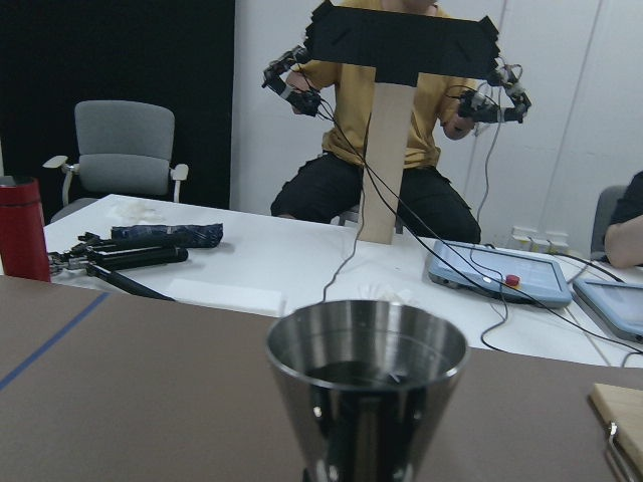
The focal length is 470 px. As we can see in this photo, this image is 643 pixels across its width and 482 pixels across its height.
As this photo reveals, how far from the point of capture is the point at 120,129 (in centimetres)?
218.6

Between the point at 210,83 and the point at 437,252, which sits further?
the point at 210,83

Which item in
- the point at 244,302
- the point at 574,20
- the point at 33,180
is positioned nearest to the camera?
the point at 33,180

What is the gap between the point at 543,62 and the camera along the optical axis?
7.244 feet

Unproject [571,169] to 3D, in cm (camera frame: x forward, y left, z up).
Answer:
(238.0, -127.0, 38.0)

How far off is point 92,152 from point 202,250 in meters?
1.450

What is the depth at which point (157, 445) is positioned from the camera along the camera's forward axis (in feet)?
1.390

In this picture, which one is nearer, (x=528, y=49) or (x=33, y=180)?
(x=33, y=180)

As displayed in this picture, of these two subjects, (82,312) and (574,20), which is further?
(574,20)

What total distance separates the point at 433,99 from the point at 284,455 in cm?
134.9

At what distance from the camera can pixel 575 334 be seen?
0.893 metres

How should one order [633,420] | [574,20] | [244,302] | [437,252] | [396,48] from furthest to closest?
[574,20], [437,252], [396,48], [244,302], [633,420]

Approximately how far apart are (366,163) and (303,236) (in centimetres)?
24.6

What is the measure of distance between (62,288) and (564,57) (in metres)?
2.346

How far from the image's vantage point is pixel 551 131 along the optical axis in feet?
7.612

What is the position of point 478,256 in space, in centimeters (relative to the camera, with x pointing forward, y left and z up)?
(112.8, -37.8, -3.1)

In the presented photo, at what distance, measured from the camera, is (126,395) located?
1.569ft

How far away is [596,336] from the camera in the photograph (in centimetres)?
89.3

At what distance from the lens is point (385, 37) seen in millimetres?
1045

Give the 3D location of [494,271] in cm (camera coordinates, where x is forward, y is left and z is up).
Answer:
(105.1, -38.8, -6.3)

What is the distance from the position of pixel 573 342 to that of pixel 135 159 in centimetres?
200.5

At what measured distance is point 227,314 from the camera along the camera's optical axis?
63.7 cm

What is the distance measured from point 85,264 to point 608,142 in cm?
242.2
